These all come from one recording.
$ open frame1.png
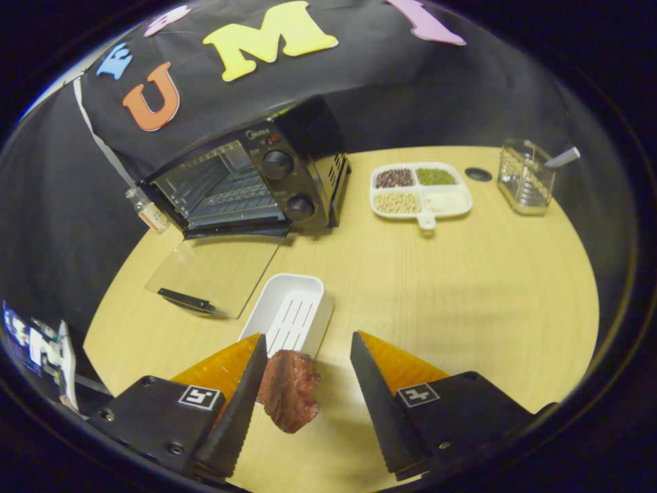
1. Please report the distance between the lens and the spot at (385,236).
298 mm
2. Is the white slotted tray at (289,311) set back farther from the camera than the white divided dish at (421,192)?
No
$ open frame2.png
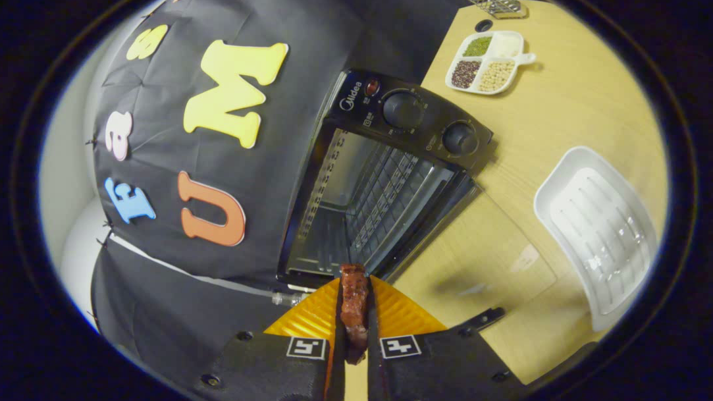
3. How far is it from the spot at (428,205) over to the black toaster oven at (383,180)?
137 mm
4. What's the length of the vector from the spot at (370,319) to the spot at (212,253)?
950 mm
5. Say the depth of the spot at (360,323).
85 mm
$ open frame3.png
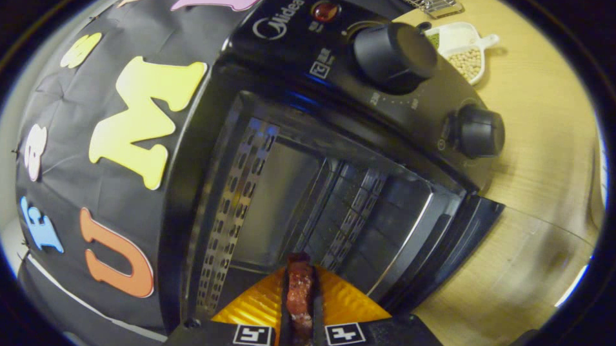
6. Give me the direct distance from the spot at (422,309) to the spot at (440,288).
29 mm
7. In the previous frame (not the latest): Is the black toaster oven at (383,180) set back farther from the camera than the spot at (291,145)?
No
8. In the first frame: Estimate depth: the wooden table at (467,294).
201 mm
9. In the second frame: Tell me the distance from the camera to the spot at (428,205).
270 mm
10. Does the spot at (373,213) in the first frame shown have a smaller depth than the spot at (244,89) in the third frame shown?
No
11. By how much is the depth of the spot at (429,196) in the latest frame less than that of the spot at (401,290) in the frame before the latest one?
183 mm
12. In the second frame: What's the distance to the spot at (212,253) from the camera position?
754 mm
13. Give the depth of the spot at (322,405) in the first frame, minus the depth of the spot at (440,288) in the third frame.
36 mm
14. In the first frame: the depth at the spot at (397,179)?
363 mm
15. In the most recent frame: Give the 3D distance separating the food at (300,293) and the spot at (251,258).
280 mm
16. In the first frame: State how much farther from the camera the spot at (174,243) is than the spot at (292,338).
269 mm
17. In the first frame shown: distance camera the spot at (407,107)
442 mm
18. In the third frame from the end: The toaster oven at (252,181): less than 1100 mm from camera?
Yes
